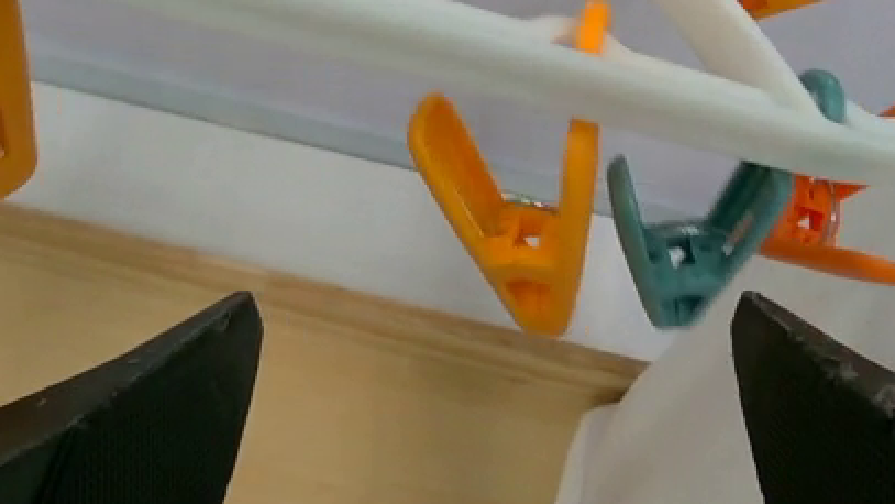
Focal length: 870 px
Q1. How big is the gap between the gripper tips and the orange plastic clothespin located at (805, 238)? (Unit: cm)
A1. 8.7

